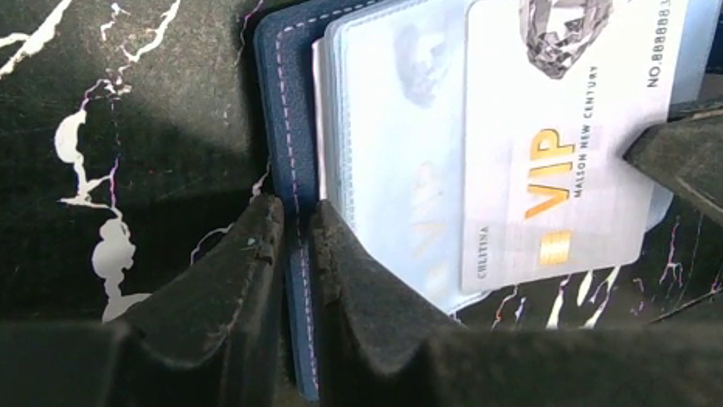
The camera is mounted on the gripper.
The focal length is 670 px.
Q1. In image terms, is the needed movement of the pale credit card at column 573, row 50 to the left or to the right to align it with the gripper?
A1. Left

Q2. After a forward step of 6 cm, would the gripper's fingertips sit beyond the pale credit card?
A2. Yes

